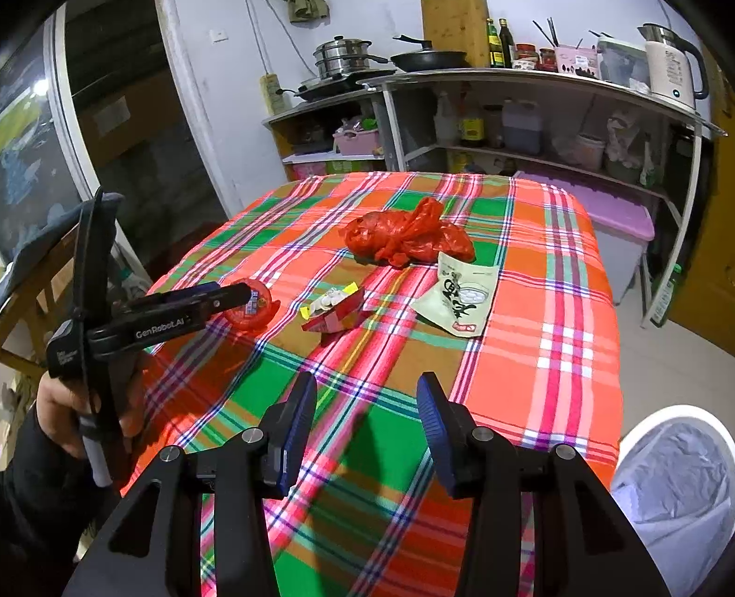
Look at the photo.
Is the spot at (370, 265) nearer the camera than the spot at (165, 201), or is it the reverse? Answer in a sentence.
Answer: In this photo, of the spot at (370, 265) and the spot at (165, 201), the one closer to the camera is the spot at (370, 265).
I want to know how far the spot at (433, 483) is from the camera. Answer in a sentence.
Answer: As far as I can tell, the spot at (433, 483) is 12.5cm from the camera.
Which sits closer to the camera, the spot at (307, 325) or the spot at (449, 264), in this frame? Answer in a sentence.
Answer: Of the spot at (307, 325) and the spot at (449, 264), the one in front from the camera's view is the spot at (307, 325).
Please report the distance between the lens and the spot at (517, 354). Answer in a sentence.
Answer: The range from the camera to the spot at (517, 354) is 17.1cm.
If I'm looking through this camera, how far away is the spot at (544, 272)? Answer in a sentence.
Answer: The distance between the lens and the spot at (544, 272) is 22.3cm.
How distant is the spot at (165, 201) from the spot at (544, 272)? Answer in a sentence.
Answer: distance from the spot at (544, 272) to the spot at (165, 201) is roughly 251.7cm
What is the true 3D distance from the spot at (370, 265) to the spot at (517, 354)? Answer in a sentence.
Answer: The spot at (370, 265) and the spot at (517, 354) sit about 16.8cm from each other.
